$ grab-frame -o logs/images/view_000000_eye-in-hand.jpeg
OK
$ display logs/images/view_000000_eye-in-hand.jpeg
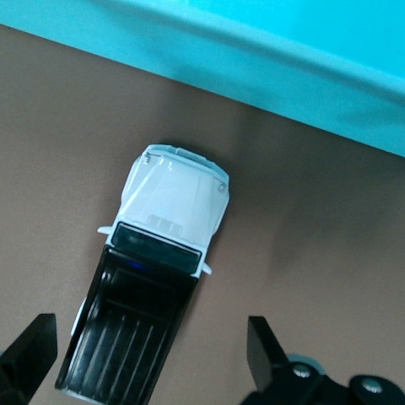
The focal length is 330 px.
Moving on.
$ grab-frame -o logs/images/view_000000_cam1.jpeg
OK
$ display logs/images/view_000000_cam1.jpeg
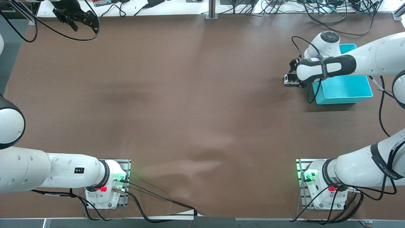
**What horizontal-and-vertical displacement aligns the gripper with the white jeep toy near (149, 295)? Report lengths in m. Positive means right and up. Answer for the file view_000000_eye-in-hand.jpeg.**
[-0.002, 0.018]

